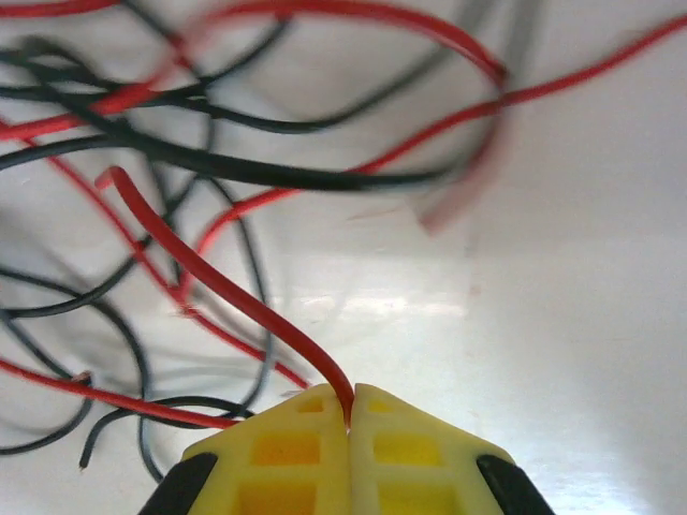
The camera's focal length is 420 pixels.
### Find the distance between point (x=655, y=455) and the camera.
(A) 0.270 m
(B) 0.150 m
B

### Find the distance between point (x=388, y=188) and the camera.
(A) 0.055 m
(B) 0.260 m
(C) 0.120 m
(D) 0.565 m
C

### Find the distance between point (x=151, y=333) and the camera.
(A) 0.143 m
(B) 0.037 m
(C) 0.073 m
A

### Find the distance between point (x=61, y=413) and the camera.
(A) 0.058 m
(B) 0.096 m
(C) 0.262 m
(D) 0.159 m
D

### Find the distance between point (x=521, y=67) and the camera.
(A) 0.208 m
(B) 0.405 m
(C) 0.107 m
C

### Find the distance between point (x=201, y=390) and the camera.
(A) 0.305 m
(B) 0.151 m
B

### I'd like the distance from the camera to point (x=613, y=435).
(A) 0.100 m
(B) 0.148 m
B

